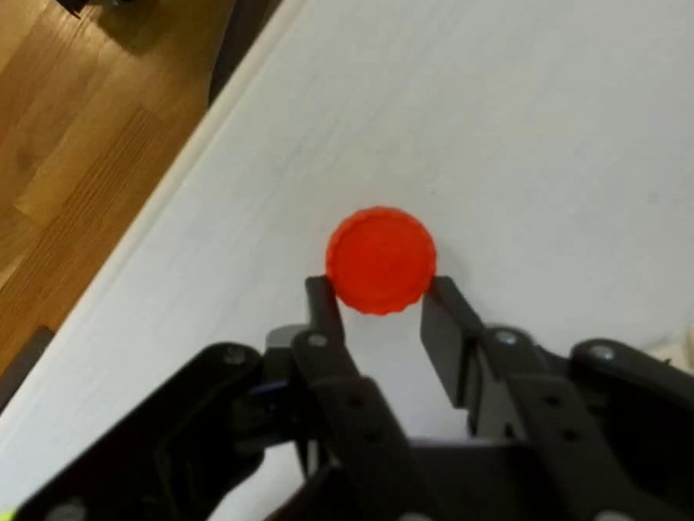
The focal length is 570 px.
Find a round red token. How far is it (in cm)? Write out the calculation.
Position in the image: (381, 246)
Edges: (326, 260), (435, 260)
Span in pixels = 435 - 326 = 109 px
True span ~ 3.1 cm
Depth = focal length * true span / span in pixels = 570 * 3.1 / 109 = 16.2 cm
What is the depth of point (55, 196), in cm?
79.1
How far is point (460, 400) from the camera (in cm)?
14.0
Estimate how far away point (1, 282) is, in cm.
81.3
